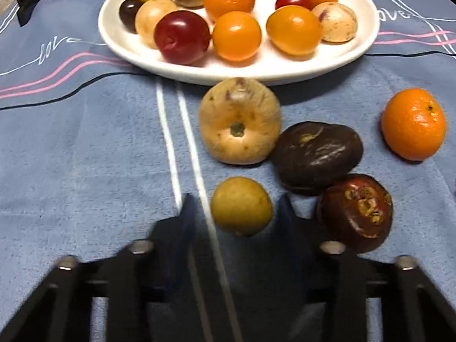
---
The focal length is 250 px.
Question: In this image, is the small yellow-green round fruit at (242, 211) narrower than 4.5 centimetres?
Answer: yes

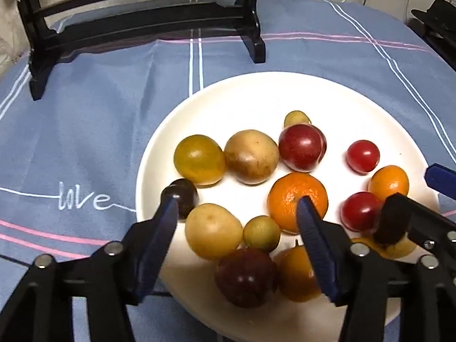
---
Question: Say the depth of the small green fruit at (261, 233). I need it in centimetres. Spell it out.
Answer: sixteen centimetres

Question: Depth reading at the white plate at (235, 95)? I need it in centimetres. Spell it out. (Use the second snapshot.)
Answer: twenty-five centimetres

